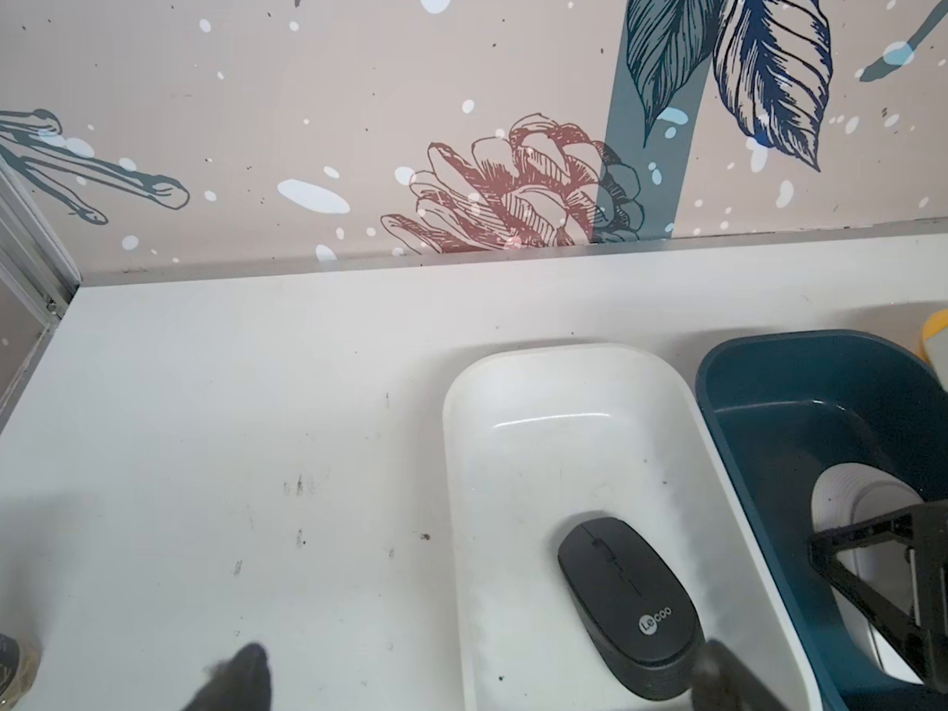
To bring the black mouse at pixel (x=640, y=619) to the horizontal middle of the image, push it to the left.
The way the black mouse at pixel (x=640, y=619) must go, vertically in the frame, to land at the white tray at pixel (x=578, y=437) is up.
